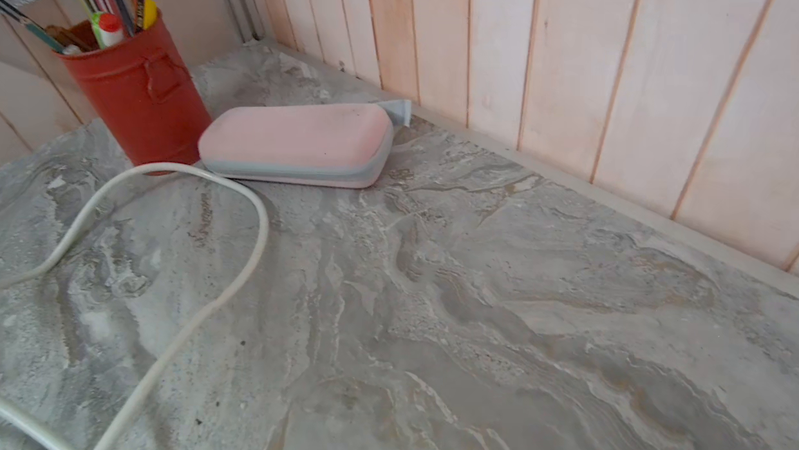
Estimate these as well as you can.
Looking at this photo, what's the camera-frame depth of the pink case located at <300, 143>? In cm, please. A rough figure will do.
Around 37 centimetres.
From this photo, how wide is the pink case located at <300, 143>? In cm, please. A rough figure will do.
Around 7 centimetres.
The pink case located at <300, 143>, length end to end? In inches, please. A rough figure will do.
Around 7 inches.
